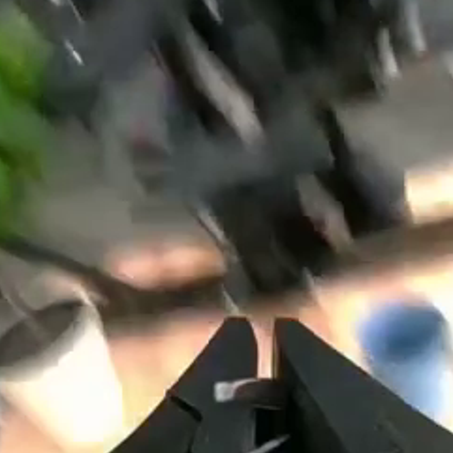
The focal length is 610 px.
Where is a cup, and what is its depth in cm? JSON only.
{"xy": [406, 333], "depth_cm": 56.0}
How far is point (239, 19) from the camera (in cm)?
27.0
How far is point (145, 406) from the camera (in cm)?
70.3
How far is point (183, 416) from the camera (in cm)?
7.0
